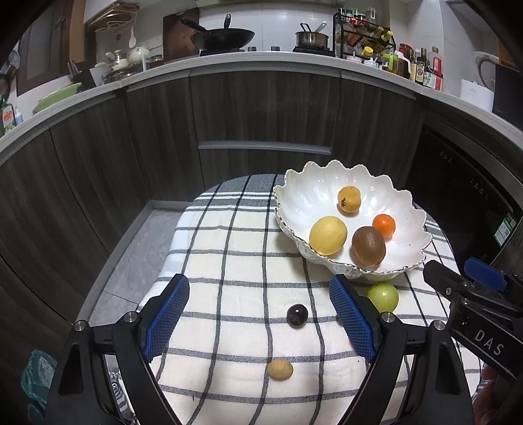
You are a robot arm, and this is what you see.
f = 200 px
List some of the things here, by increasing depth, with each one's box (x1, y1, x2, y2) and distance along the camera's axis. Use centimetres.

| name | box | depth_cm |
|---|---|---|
| small brown potato | [267, 359, 294, 381] | 16.3 |
| brown kiwi | [352, 226, 386, 266] | 25.5 |
| yellow lemon | [309, 216, 347, 256] | 26.8 |
| yellow lemon | [337, 186, 361, 213] | 35.1 |
| white scalloped bowl | [274, 160, 432, 281] | 38.9 |

